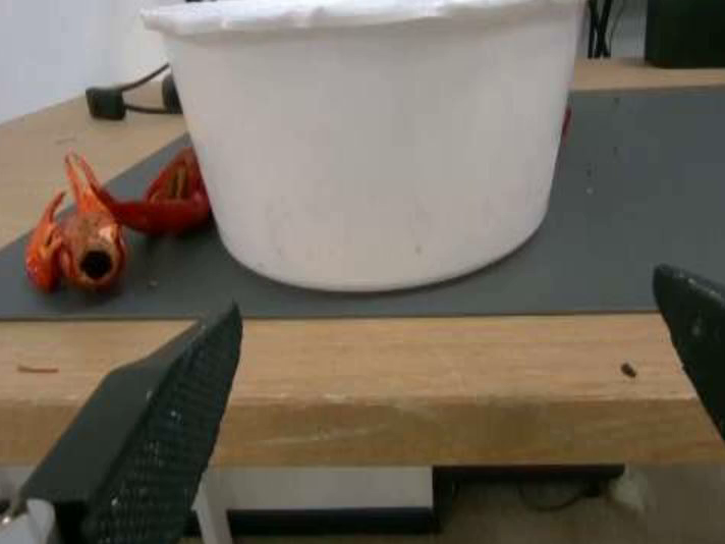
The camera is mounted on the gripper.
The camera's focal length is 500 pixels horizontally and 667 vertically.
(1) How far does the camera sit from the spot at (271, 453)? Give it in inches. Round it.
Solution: 7
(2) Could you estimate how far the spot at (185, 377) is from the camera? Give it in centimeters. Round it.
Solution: 9
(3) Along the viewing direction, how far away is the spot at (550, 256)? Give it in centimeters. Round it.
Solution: 23
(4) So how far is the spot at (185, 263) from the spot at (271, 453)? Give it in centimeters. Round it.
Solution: 11
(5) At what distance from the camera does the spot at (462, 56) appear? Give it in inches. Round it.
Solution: 7
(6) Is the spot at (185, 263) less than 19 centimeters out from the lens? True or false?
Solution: False.
